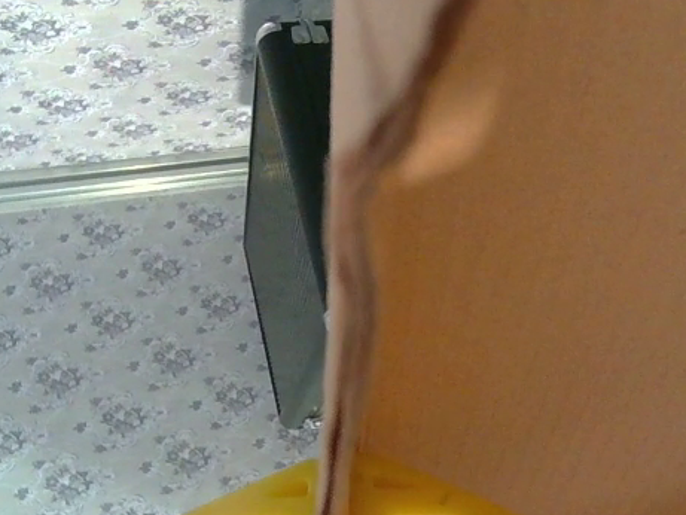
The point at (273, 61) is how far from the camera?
Approximately 14 in
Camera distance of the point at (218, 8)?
Approximately 21 in
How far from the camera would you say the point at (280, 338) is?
Approximately 18 in
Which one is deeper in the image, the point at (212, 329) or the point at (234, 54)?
The point at (212, 329)
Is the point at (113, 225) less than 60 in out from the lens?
Yes
